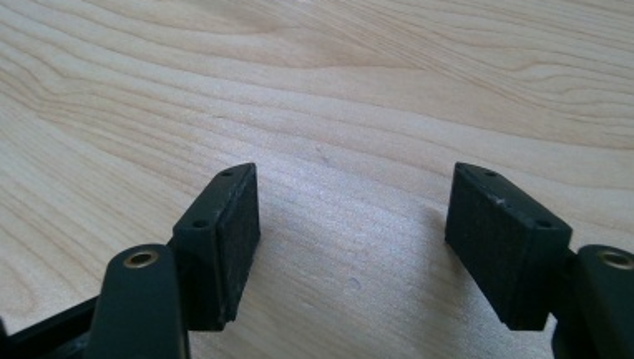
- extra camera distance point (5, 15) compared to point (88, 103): 2.6 centimeters
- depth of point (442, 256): 10.6 centimeters
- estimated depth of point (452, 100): 13.5 centimeters
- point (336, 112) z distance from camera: 13.3 centimeters
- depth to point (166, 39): 15.4 centimeters
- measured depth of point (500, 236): 7.3 centimeters
